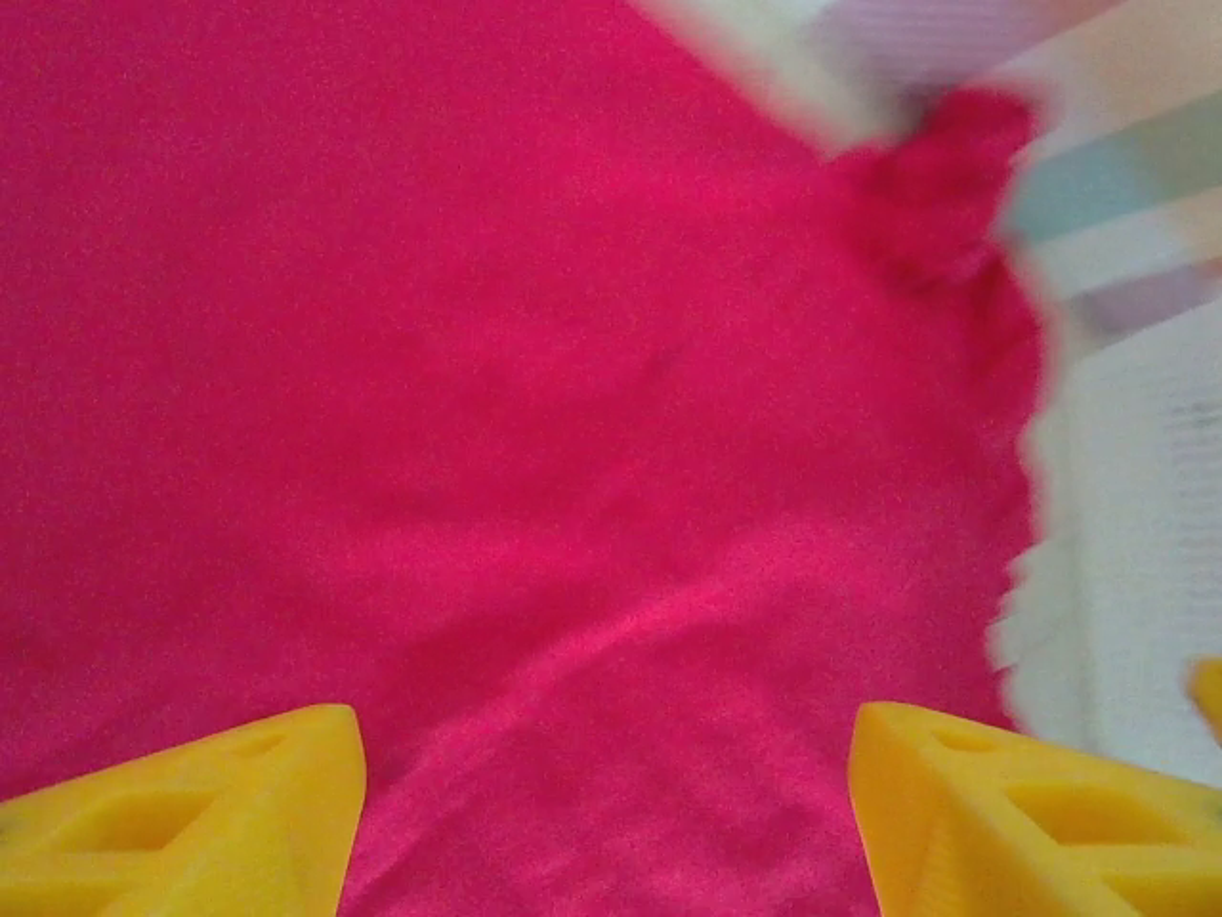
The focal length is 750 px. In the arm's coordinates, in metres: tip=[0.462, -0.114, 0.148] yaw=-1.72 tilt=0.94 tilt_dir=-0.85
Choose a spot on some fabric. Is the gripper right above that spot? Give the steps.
Fabric: at (472, 390)
Where the gripper would land: (277, 687)
Error right in the picture ≈ 0.047 m
Error up in the picture ≈ 0.081 m
Picture right, in the arm's axes = (cos(yaw), sin(yaw)) = (cos(-1.72), sin(-1.72)) = (-0.149, -0.989)
Picture up, in the arm's axes = (-sin(yaw), cos(yaw)) = (0.989, -0.149)
Move = error right · picture right + error up · picture up = 0.047 · (-0.149, -0.989) + 0.081 · (0.989, -0.149) = (0.073, -0.059) m
Goal = tip + move = (0.462, -0.114) + (0.073, -0.059) = (0.535, -0.173) m
Length of the move = √(0.073² + (-0.059)²) = 0.094 m
Lined up (within 0.02 m)? 0.094 ≥ 0.02, so no
